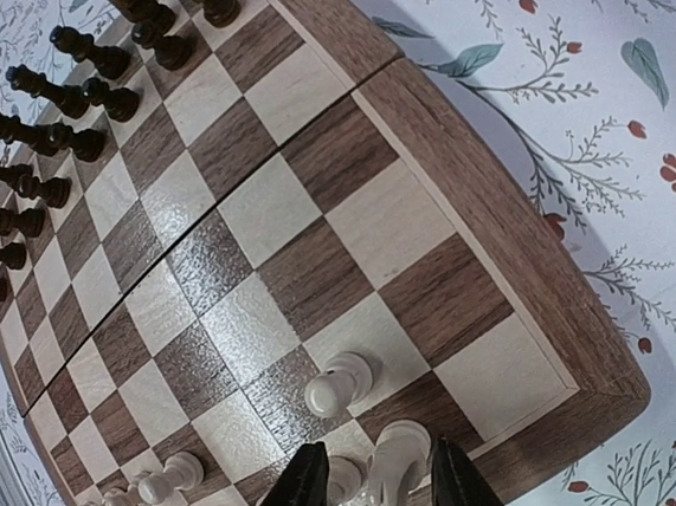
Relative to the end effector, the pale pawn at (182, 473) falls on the left.
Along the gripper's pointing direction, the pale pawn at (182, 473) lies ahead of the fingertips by 1.7 centimeters.
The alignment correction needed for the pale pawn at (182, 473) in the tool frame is 7.4 centimeters to the left and 4.4 centimeters down.
